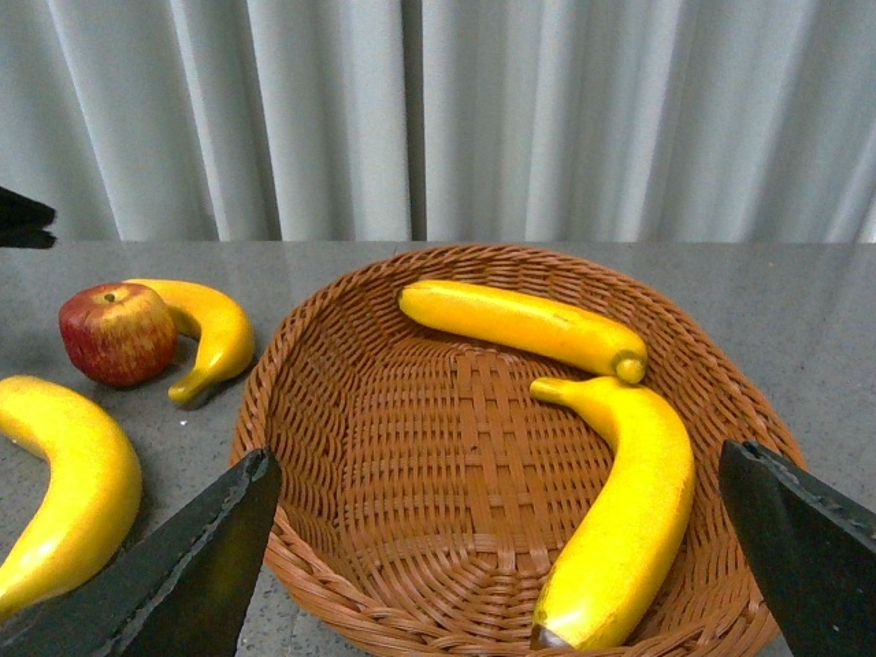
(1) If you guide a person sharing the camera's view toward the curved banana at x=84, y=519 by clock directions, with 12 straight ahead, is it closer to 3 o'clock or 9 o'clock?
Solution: 9 o'clock
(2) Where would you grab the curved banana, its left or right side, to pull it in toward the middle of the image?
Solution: Right
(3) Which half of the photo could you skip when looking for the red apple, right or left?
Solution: Right
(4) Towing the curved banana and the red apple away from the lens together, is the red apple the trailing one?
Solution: No
